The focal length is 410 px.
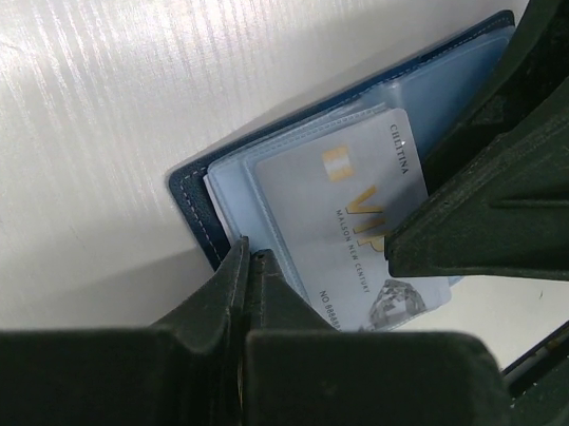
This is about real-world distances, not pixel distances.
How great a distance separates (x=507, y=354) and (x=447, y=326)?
68mm

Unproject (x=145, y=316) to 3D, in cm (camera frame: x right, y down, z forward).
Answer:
(-4.9, 3.6, 14.4)

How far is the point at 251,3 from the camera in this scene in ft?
0.452

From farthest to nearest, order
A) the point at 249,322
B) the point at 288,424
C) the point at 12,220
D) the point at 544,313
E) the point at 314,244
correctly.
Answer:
the point at 544,313
the point at 314,244
the point at 12,220
the point at 249,322
the point at 288,424

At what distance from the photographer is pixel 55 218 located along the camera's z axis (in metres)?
0.124

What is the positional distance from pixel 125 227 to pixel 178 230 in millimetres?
18

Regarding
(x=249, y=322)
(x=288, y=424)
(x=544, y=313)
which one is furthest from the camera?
(x=544, y=313)

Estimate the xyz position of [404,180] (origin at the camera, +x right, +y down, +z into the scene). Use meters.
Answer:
(0.042, -0.011, 0.144)

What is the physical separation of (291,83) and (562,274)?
0.351 ft

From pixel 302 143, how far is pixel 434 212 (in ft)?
0.151

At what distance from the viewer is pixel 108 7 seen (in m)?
0.119

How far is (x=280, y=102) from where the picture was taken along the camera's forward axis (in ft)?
0.493

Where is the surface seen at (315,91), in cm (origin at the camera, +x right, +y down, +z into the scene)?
(1.2, -4.6, 15.6)

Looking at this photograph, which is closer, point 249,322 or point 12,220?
point 249,322

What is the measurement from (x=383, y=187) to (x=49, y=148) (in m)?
0.107

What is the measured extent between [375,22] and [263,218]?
0.297 feet

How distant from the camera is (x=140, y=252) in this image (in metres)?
0.139

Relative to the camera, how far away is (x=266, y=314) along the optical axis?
0.083m

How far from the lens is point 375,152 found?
5.44 inches

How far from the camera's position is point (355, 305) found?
158 mm

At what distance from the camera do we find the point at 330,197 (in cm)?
14.1

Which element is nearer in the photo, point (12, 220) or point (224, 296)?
point (224, 296)

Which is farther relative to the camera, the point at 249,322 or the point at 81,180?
the point at 81,180
